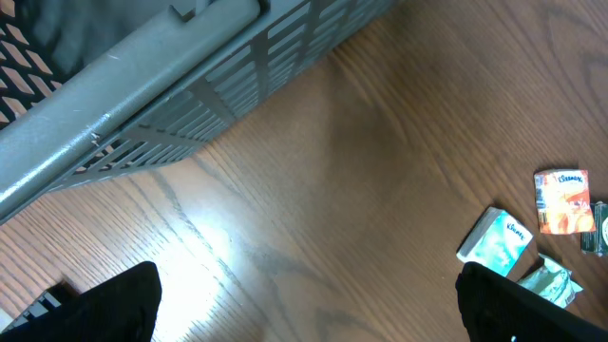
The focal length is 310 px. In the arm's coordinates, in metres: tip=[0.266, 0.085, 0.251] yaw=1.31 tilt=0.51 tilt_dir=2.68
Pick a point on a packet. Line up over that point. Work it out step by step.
Packet: at (549, 283)
Going straight down, the gripper lands at: (279, 210)
Offset right in the image ≈ 0.330 m
Offset up in the image ≈ -0.087 m
Image right, in the arm's axes = (cos(yaw), sin(yaw)) = (cos(1.31), sin(1.31)) = (0.258, 0.966)
Image up, in the arm's axes = (-sin(yaw), cos(yaw)) = (-0.966, 0.258)
Move = offset right × image right + offset up × image up = 0.330 × (0.258, 0.966) + (-0.087) × (-0.966, 0.258) = (0.169, 0.296) m
New position = tip + move = (0.266, 0.085) + (0.169, 0.296) = (0.435, 0.381) m
Length of the move = √(0.169² + 0.296²) = 0.341 m
Lined up already (within 0.02 m)? 0.341 ≥ 0.02, so no
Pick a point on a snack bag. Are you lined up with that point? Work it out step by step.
Snack bag: at (562, 184)
Going straight down, the gripper lands at: (279, 210)
Offset right in the image ≈ 0.324 m
Offset up in the image ≈ 0.034 m
Image right, in the arm's axes = (cos(yaw), sin(yaw)) = (cos(1.31), sin(1.31)) = (0.258, 0.966)
Image up, in the arm's axes = (-sin(yaw), cos(yaw)) = (-0.966, 0.258)
Move = offset right × image right + offset up × image up = 0.324 × (0.258, 0.966) + 0.034 × (-0.966, 0.258) = (0.051, 0.322) m
New position = tip + move = (0.266, 0.085) + (0.051, 0.322) = (0.317, 0.407) m
Length of the move = √(0.051² + 0.322²) = 0.326 m
Lined up (within 0.02 m)? 0.326 ≥ 0.02, so no
